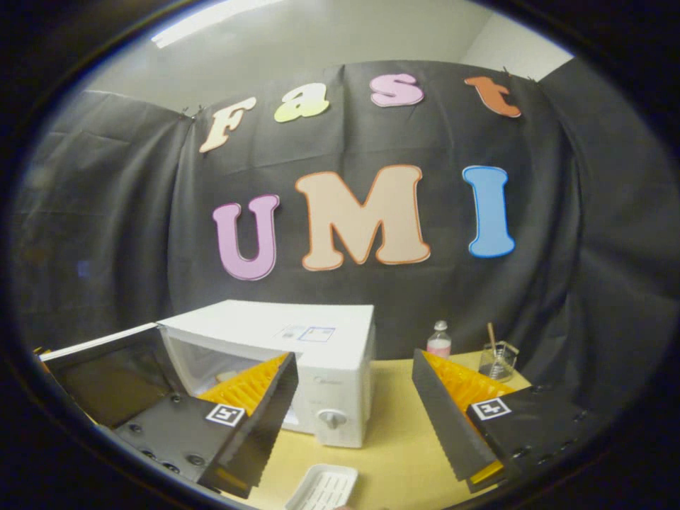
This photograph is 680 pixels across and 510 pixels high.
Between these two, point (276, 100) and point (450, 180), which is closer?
point (450, 180)

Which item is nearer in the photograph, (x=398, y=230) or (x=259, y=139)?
(x=398, y=230)

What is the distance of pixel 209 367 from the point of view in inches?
16.84

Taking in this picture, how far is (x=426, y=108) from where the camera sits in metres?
0.559

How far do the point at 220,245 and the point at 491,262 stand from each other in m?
0.866

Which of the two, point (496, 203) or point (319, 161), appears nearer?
point (496, 203)

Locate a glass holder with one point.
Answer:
(498,360)

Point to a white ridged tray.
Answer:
[321, 489]

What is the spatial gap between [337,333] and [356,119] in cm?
70.0

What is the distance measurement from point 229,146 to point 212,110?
0.423 meters

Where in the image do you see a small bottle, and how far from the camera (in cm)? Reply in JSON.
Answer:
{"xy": [439, 341], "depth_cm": 44.5}

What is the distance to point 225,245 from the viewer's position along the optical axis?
71.6 cm

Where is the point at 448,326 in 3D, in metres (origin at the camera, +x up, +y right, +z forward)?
(-0.231, 0.307, 0.562)

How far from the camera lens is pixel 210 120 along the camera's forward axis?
785 millimetres

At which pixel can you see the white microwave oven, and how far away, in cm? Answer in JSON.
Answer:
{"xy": [321, 340], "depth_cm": 30.6}

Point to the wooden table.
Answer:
(393, 439)

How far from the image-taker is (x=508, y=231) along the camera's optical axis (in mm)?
516

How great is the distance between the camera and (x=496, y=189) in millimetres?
520

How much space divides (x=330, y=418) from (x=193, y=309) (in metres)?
0.796

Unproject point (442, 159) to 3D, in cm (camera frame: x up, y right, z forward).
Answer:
(31.5, 29.1, 55.5)

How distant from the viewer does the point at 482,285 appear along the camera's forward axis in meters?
0.540

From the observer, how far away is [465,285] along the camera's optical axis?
55.2 centimetres
